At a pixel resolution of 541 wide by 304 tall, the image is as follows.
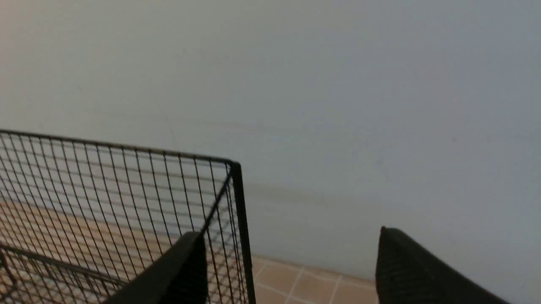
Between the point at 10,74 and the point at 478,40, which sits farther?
the point at 10,74

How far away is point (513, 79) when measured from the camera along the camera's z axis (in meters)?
0.316

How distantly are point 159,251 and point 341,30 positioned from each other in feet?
1.293

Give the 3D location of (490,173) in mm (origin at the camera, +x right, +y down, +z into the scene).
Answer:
(198, 14, 360)

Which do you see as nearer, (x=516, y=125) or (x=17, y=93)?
(x=516, y=125)

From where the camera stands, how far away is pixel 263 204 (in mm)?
490

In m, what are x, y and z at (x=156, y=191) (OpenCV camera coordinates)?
(-0.172, 0.047, 0.542)

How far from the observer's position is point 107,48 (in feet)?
1.505

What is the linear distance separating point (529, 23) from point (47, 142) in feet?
2.101

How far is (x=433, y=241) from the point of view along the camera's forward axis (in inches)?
16.47

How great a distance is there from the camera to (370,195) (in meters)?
0.422

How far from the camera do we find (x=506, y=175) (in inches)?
13.98

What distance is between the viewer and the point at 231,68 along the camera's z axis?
16.29 inches

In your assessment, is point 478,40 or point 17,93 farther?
point 17,93

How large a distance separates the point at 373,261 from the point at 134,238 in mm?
359

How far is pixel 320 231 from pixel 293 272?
6.8cm

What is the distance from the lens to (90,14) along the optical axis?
442 mm

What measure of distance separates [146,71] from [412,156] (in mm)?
316

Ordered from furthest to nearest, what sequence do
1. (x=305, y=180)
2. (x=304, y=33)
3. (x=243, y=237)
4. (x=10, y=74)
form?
(x=10, y=74) → (x=305, y=180) → (x=304, y=33) → (x=243, y=237)

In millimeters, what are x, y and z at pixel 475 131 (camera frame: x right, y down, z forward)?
(177, -25, 347)

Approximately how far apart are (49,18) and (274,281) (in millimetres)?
424

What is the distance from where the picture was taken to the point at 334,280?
478 millimetres

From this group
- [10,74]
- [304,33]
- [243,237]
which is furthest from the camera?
[10,74]
